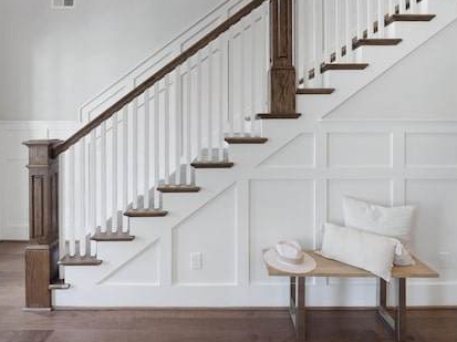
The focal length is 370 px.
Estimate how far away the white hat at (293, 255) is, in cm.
238.7
